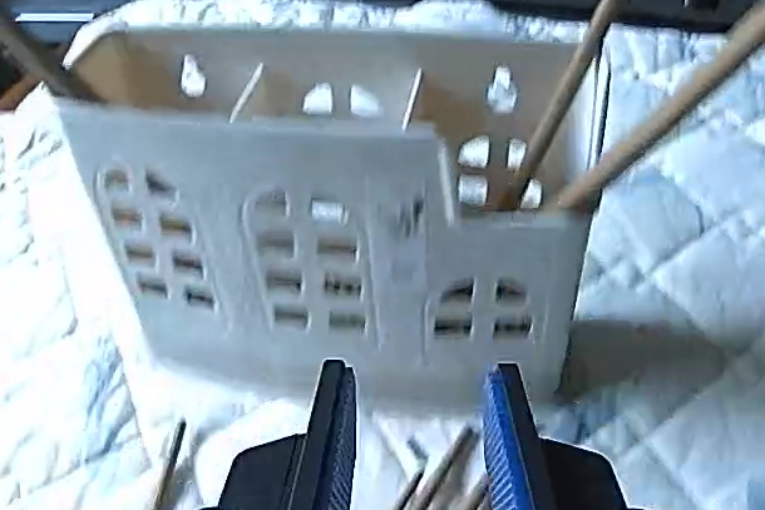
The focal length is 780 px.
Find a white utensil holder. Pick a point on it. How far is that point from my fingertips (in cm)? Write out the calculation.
Where the fingertips would meet: at (415, 407), depth ≈ 12.9 cm
White utensil holder: at (290, 192), depth ≈ 24.9 cm
Ahead = object depth − fingertip depth = 24.9 − 12.9 = 12.0 cm
Right of the fingertips ≈ -4.0 cm
Down from the fingertips ≈ -3.7 cm
Straight-line distance = √(ahead² + right² + down²) = √(12.0² + (-4.0)² + (-3.7)²) = 13.2 cm
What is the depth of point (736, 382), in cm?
31.8
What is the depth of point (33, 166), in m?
0.469
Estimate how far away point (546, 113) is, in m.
0.272
